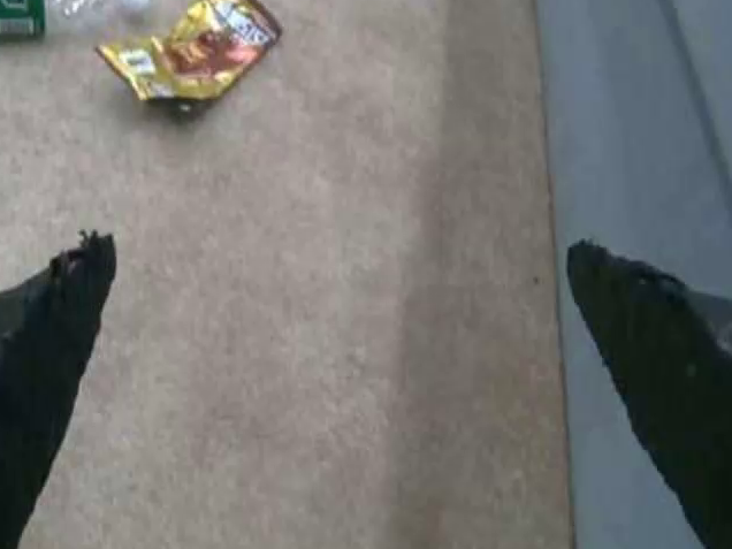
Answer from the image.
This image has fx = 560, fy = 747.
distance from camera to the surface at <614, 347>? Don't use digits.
five inches
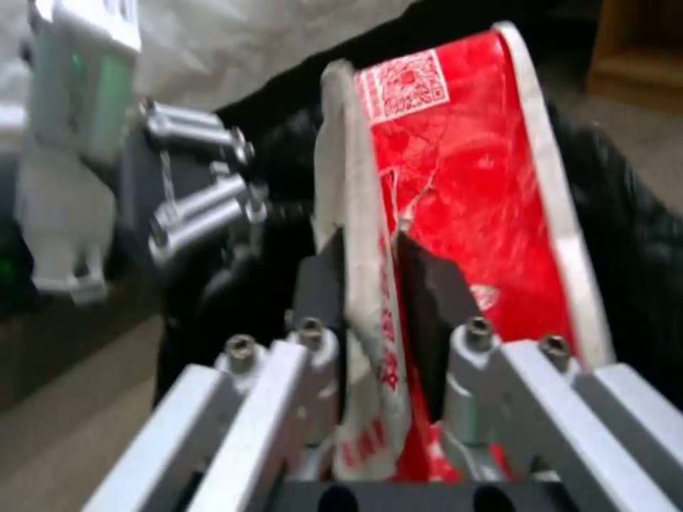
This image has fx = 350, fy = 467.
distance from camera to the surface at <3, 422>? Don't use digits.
twenty-five inches
